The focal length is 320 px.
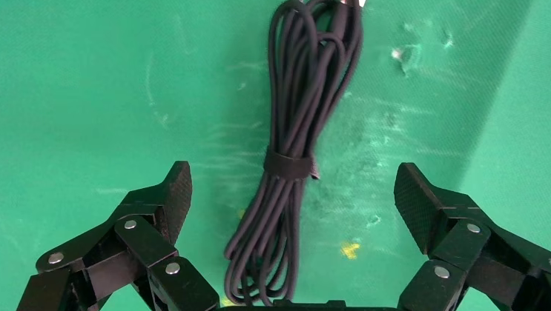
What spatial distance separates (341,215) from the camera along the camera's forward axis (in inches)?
7.32

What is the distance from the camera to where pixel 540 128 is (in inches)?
6.55

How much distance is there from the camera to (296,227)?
17.0cm

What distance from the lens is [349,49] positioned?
15.1 centimetres

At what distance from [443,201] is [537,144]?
0.303 ft

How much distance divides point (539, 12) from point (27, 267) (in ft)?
1.073

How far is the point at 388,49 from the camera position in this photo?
161 millimetres

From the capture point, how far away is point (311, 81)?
0.474ft

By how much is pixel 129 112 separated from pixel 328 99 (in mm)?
109

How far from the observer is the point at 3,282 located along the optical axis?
8.42 inches

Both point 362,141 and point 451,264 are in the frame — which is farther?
point 362,141

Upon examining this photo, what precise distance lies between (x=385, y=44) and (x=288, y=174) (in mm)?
82

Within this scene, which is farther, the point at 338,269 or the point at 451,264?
the point at 338,269

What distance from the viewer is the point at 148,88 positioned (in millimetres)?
174

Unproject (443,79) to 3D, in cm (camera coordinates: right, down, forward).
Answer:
(8.5, -3.9, 16.3)

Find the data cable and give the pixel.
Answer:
[302, 118]

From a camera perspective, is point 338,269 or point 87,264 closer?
point 87,264

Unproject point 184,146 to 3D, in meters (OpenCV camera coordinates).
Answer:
(-0.051, -0.005, 0.181)
